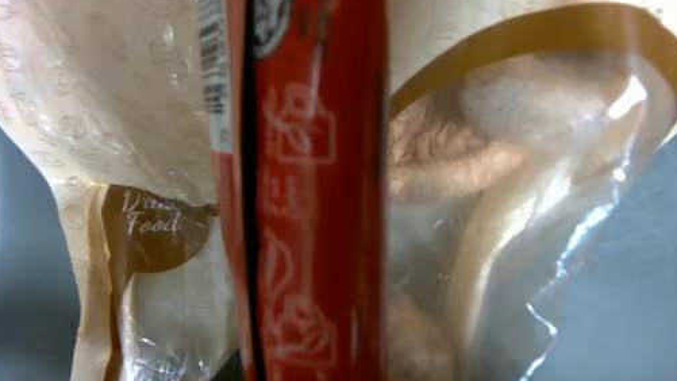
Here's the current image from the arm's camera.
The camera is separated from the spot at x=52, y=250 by 0.144 metres.
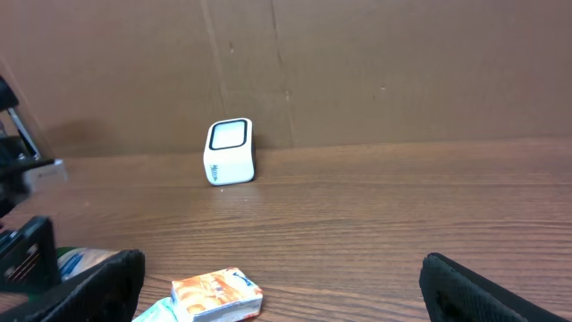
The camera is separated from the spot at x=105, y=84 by 0.710 metres.
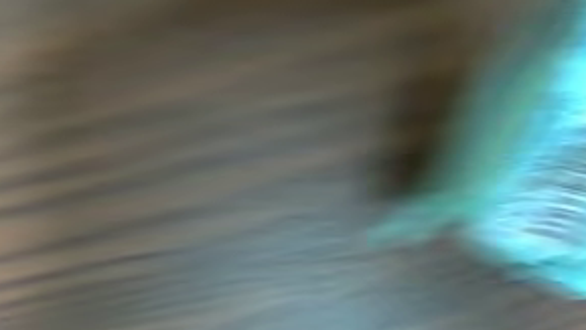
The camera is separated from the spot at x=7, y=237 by 0.137 metres.
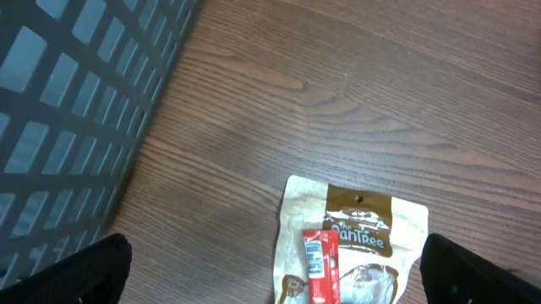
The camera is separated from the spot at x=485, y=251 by 0.295 metres.
